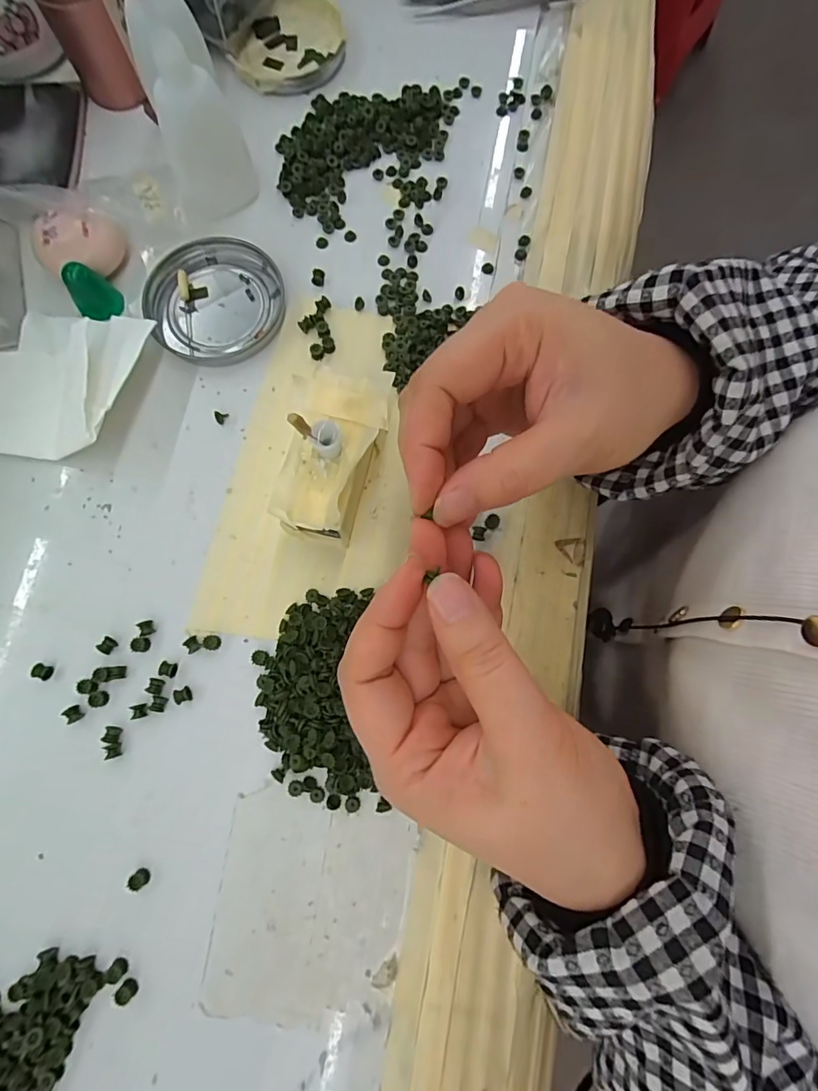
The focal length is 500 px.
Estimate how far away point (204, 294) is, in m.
0.285
